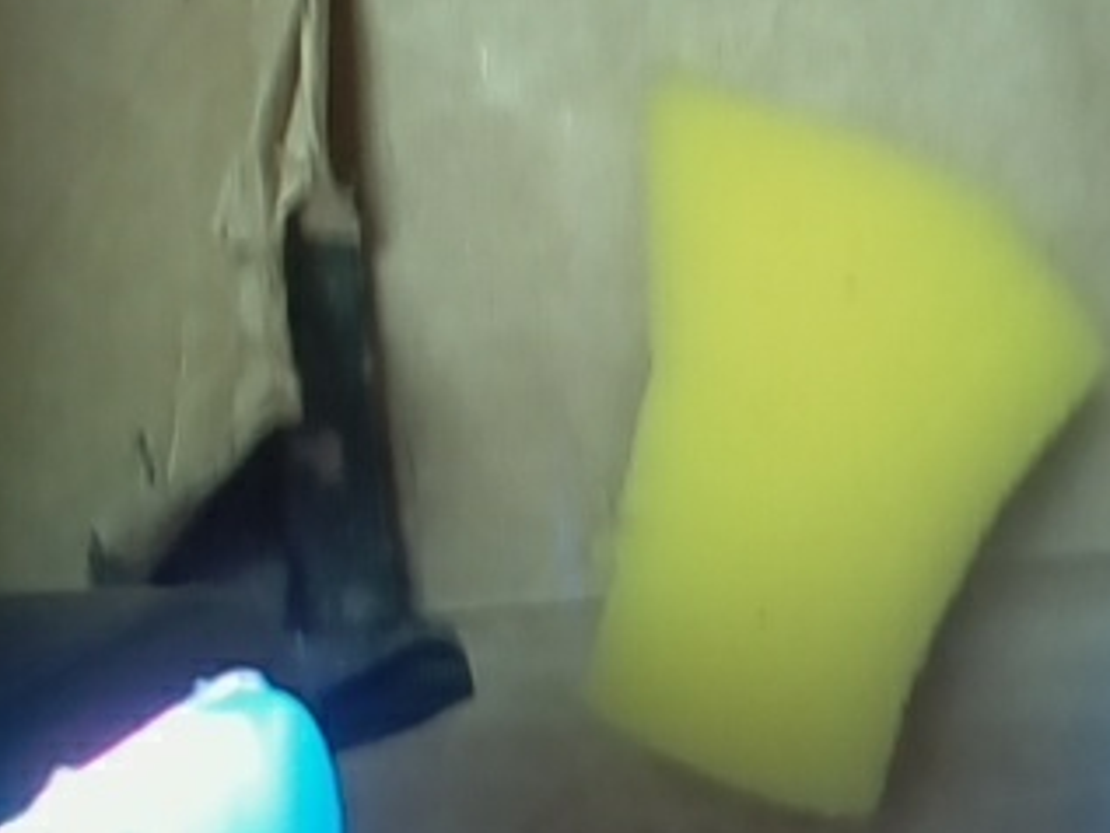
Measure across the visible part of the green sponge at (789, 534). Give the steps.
Actual size ≈ 5.7 cm
Edges: (716, 779), (903, 155)
Size in pixels = √((903 − 716)² + (779 − 155)²) = 651 px
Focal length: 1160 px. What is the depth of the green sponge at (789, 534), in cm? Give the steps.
Distance = focal length × actual size / size in pixels = 1160 × 5.7 / 651 = 10.2 cm
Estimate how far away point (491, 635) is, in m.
0.125
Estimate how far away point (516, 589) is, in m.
0.125
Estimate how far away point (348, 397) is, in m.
0.122
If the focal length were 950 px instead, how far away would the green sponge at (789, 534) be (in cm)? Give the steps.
Distance = focal length × actual size / size in pixels = 950 × 5.7 / 651 = 8.3 cm
